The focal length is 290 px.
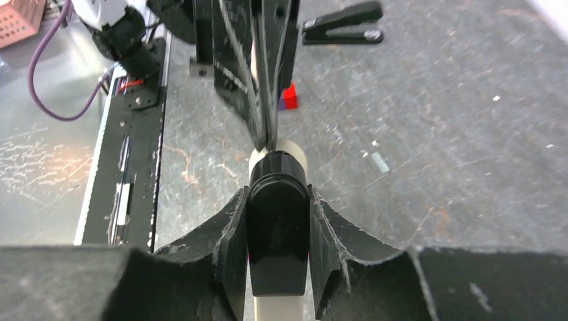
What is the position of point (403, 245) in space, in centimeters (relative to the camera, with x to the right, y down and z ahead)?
(15.4, 10.8, 36.7)

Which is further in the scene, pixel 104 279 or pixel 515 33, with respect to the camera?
pixel 515 33

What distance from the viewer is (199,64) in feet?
0.71

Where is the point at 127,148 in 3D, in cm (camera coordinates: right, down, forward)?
(-27.5, -2.3, 51.1)

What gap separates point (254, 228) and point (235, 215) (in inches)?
0.70

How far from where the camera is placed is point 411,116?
0.45 m

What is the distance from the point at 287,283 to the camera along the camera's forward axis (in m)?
0.14

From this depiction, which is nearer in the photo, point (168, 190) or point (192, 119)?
point (168, 190)

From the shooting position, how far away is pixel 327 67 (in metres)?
0.53

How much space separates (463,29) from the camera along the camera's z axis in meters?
0.52

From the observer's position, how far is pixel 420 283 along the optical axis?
0.03 meters

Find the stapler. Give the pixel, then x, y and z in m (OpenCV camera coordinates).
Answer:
[343, 38], at (0.115, -0.234, 0.548)

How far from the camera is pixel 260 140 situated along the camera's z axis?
0.16 meters

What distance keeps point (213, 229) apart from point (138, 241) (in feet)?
1.31

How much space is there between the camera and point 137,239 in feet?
1.41

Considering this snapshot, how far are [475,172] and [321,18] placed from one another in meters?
0.36

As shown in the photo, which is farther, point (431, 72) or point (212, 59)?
point (431, 72)

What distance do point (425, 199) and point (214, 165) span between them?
31.9cm
